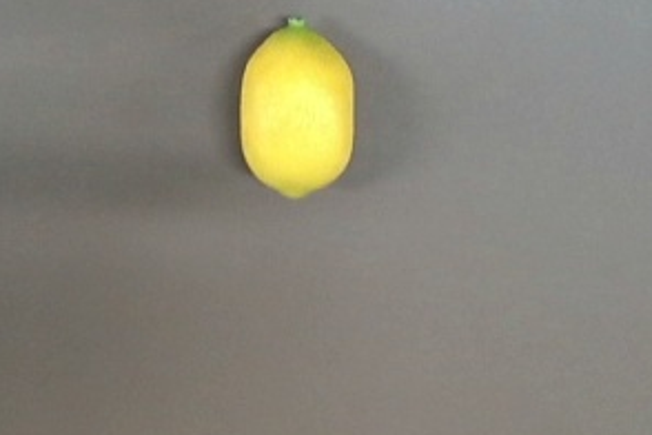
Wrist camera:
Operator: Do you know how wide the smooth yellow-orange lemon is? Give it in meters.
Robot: 0.057 meters
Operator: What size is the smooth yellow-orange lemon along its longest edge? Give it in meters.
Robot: 0.091 meters
